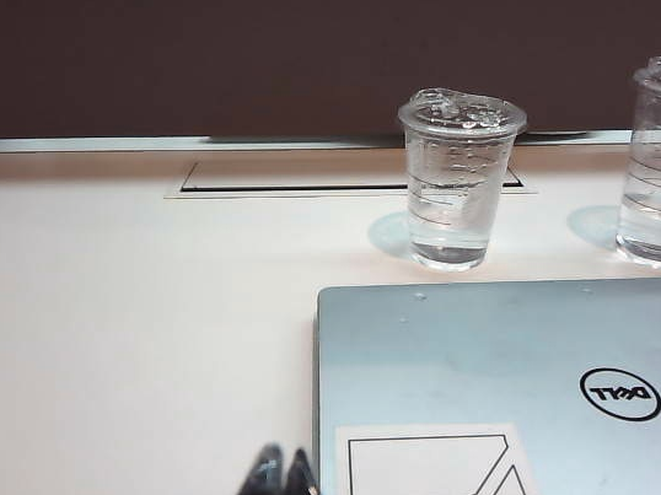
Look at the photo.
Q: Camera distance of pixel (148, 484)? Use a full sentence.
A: From where the picture was taken, pixel (148, 484) is about 278 mm away.
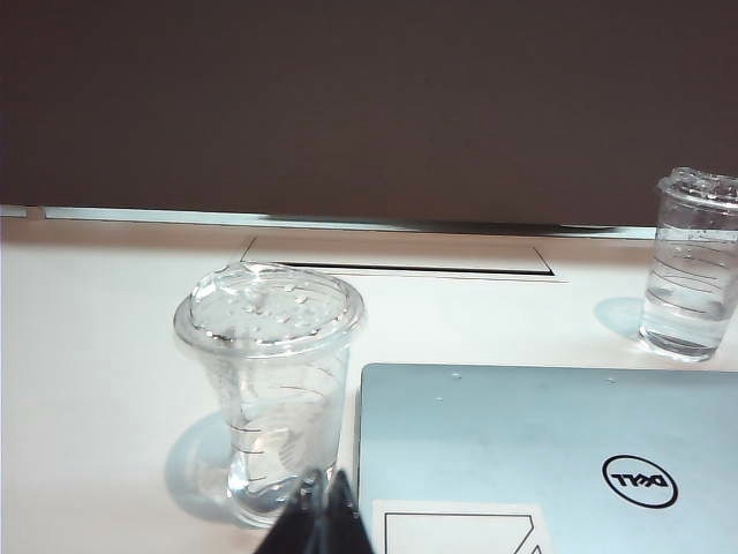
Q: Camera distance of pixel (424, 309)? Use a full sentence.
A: From where the picture was taken, pixel (424, 309) is about 530 mm away.
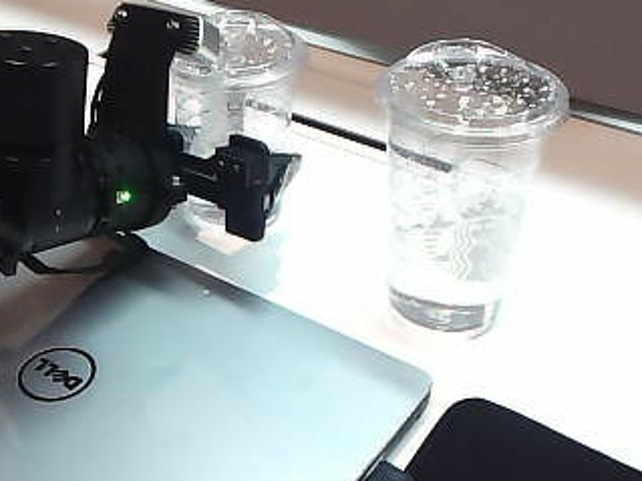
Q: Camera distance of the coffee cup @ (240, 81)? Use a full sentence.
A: From where the picture was taken, the coffee cup @ (240, 81) is about 548 mm away.
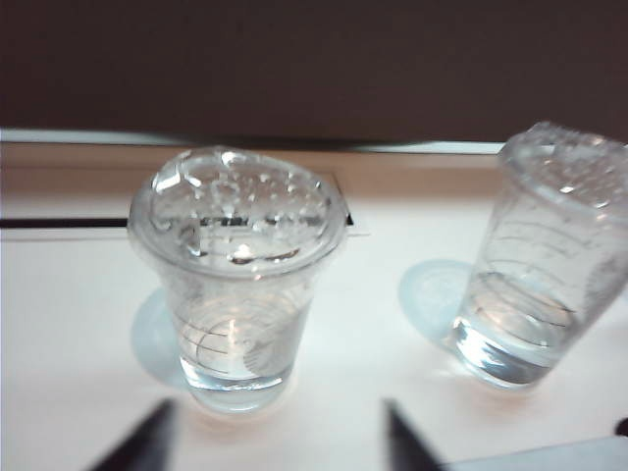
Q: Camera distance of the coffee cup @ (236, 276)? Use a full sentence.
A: From where the picture was taken, the coffee cup @ (236, 276) is about 177 mm away.
